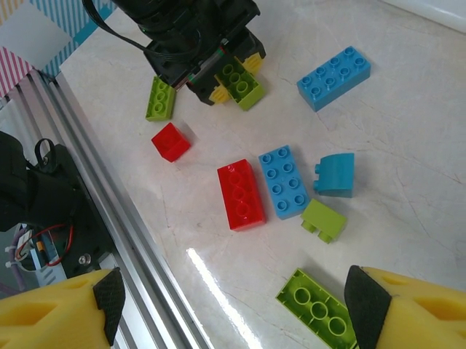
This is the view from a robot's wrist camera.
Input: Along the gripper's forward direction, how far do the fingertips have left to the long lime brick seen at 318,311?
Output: ~8.6 cm
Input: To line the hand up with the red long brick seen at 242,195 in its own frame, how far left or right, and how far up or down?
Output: 1.0 cm to the right / 6.6 cm down
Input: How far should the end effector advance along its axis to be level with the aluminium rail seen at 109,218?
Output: ~22.3 cm
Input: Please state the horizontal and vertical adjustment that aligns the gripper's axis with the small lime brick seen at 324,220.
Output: 7.4 cm to the right / 6.1 cm down
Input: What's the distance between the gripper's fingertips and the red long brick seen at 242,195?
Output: ~18.3 cm
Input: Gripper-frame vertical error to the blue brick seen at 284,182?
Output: 4.9 cm down
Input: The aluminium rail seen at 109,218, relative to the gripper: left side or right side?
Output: left
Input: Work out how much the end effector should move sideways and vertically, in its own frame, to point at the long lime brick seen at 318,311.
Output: 6.8 cm to the right / 12.2 cm down
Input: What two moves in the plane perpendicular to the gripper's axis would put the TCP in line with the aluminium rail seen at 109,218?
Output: 15.0 cm to the left / 13.0 cm down
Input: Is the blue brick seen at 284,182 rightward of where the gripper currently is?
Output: yep
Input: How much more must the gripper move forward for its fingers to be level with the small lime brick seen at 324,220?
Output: ~12.2 cm
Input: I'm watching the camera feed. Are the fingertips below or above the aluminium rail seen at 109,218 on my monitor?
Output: below
